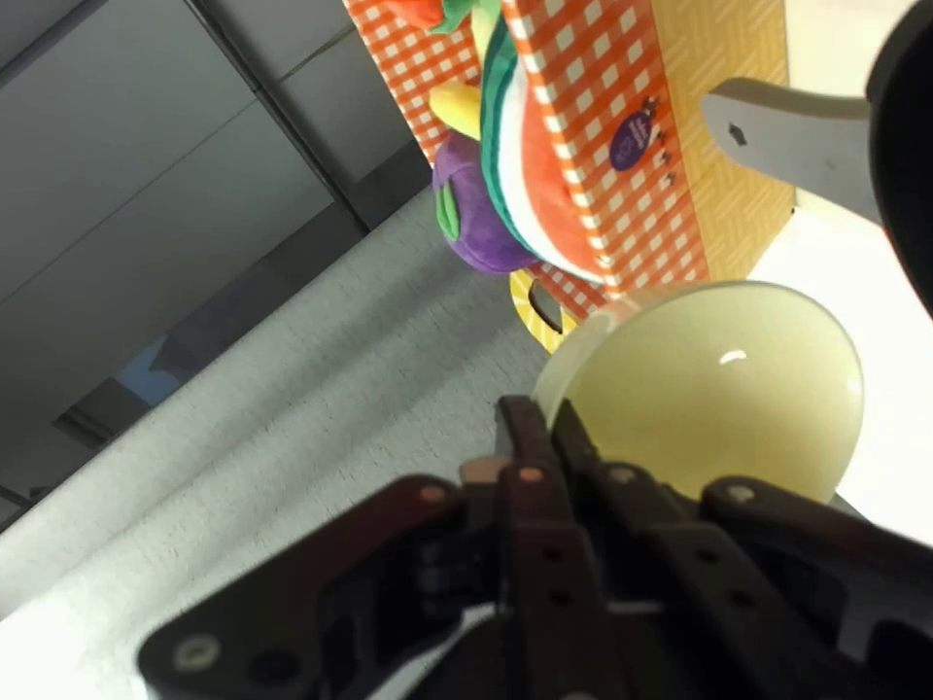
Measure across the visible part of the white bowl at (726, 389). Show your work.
True span ≈ 8.0 cm
Opposite edges: (536, 386), (864, 393)
Apparent span = √((864 − 536)² + (393 − 386)²) = 328 px
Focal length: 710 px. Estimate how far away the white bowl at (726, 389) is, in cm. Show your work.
Distance = focal length × true span / apparent span = 710 × 8.0 / 328 = 17.3 cm
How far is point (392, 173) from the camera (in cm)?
282.7
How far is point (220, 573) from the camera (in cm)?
138.9
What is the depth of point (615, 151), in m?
0.235
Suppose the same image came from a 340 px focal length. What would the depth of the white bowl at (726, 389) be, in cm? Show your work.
Distance = focal length × true span / apparent span = 340 × 8.0 / 328 = 8.3 cm
